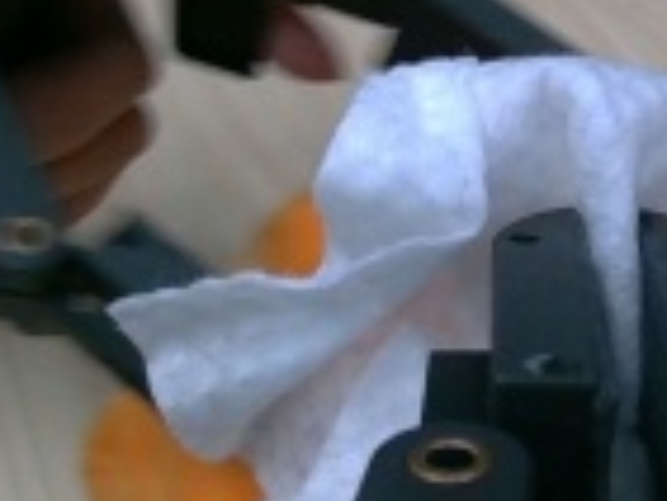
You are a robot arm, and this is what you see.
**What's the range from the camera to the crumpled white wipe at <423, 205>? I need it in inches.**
4.2 in

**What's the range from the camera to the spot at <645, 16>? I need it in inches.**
13.0 in

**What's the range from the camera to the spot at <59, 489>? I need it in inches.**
9.2 in

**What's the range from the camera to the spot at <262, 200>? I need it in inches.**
11.5 in

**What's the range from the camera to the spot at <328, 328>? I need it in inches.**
4.3 in

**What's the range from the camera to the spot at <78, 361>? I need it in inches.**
10.2 in

